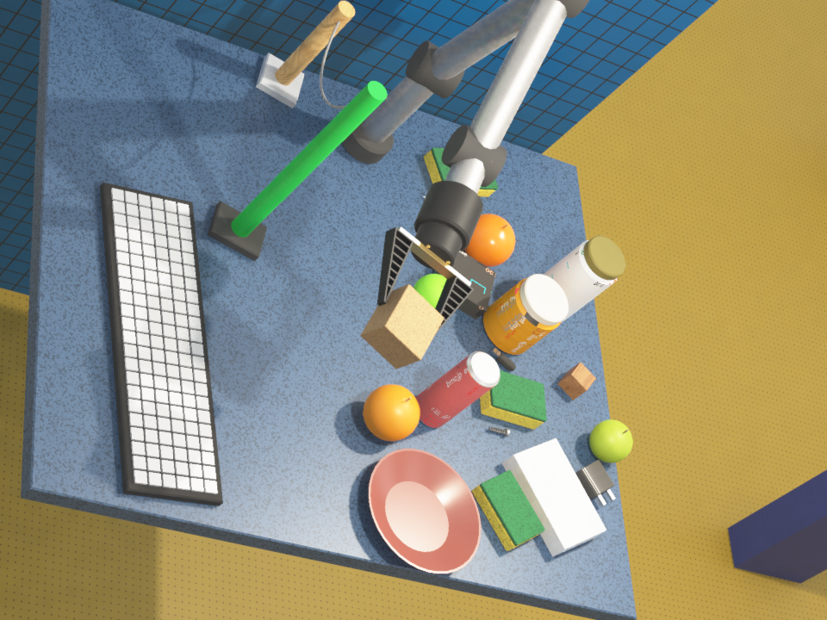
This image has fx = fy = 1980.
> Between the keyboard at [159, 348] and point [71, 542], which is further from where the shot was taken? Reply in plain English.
Probably point [71, 542].
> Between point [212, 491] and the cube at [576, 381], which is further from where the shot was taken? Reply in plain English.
Probably the cube at [576, 381].
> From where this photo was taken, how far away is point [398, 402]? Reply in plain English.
Looks like 2.57 metres.
